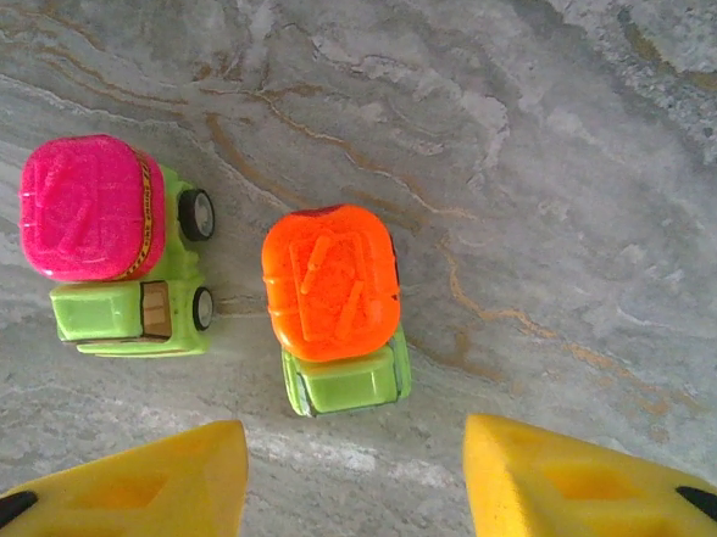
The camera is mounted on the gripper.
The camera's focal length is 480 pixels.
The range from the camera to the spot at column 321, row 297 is 87 millimetres.
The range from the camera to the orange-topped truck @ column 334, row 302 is 87 millimetres.
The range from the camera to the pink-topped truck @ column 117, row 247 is 91 millimetres.
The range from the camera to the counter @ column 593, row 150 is 117 millimetres.
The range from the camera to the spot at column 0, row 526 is 57 millimetres.
